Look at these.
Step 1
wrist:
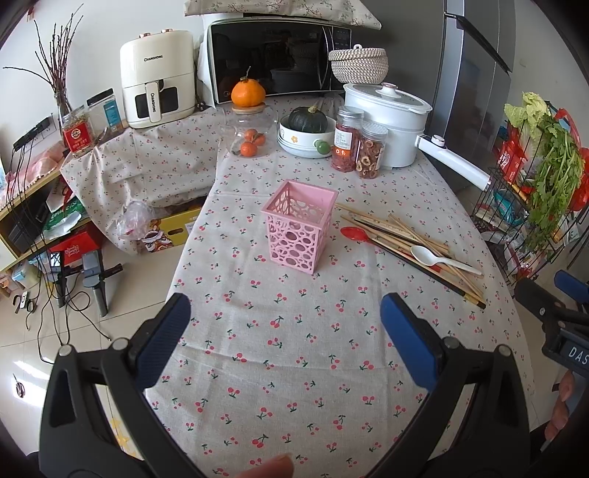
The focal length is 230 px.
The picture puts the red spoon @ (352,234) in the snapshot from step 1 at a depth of 37 cm.
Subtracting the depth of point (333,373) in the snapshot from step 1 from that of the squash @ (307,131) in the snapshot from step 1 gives 29 cm.
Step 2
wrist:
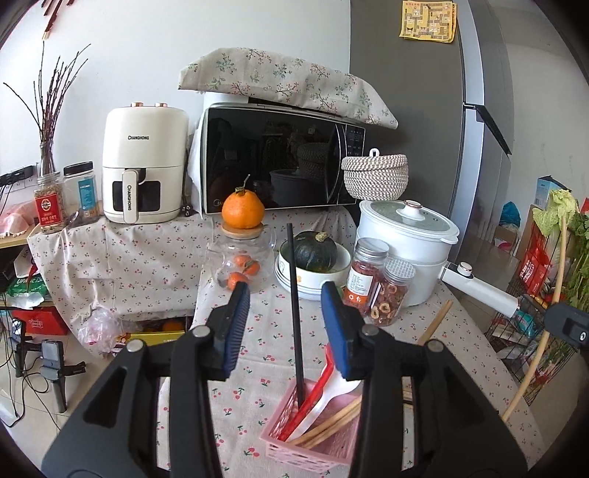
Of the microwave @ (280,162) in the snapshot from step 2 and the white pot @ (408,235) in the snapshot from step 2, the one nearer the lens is the white pot.
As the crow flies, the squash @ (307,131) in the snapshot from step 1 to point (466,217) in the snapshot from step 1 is 43 cm.
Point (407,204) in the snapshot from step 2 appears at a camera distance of 42 cm.
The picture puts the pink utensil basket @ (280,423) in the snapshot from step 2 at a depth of 15 cm.
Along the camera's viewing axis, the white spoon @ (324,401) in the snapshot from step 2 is 16 cm out.
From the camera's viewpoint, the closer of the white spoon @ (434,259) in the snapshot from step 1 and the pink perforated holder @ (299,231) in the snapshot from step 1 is the pink perforated holder.
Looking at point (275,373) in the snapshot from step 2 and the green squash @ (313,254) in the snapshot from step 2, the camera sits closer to point (275,373) in the snapshot from step 2.
